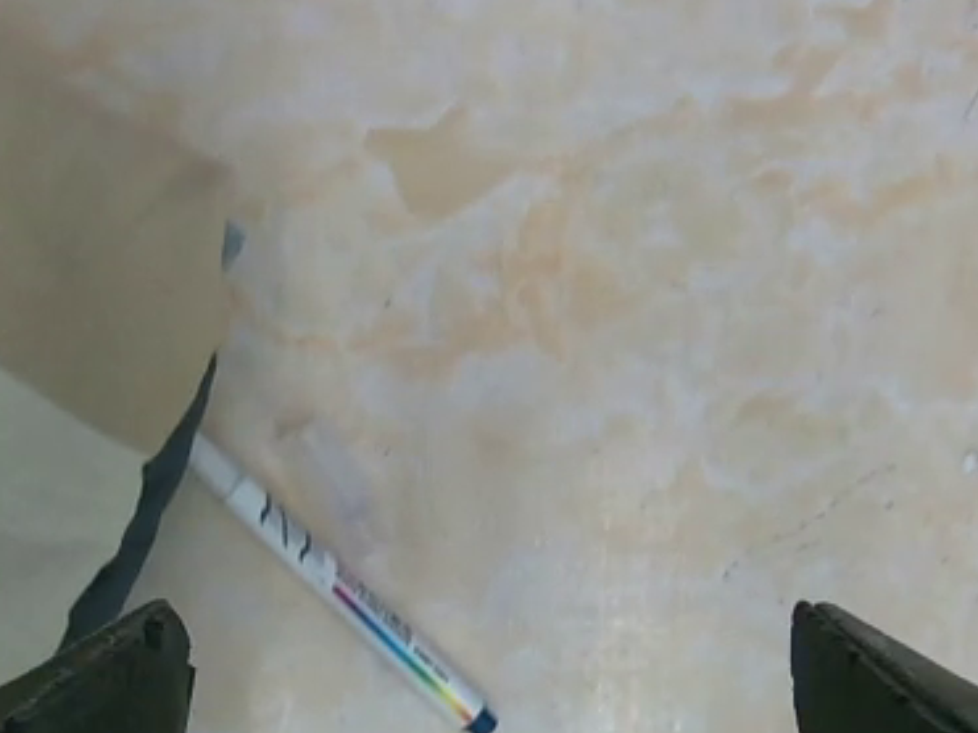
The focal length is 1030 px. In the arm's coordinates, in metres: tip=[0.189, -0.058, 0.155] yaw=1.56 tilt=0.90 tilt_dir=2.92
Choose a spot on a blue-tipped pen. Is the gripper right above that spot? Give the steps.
Blue-tipped pen: at (344, 594)
Spot straight below the gripper: (369, 569)
Error right in the picture ≈ -0.007 m
Error up in the picture ≈ -0.006 m
Picture right, in the arm's axes = (cos(yaw), sin(yaw)) = (cos(1.56), sin(1.56)) = (0.011, 1.000)
Picture up, in the arm's axes = (-sin(yaw), cos(yaw)) = (-1.000, 0.011)
Move = error right × picture right + error up × picture up = -0.007 × (0.011, 1.000) + (-0.006) × (-1.000, 0.011) = (0.006, -0.007) m
Goal = tip + move = (0.189, -0.058) + (0.006, -0.007) = (0.195, -0.065) m
Distance to move = √(0.006² + (-0.007)²) = 0.009 m
Lined up (within 0.02 m)? 0.009 < 0.02, so yes
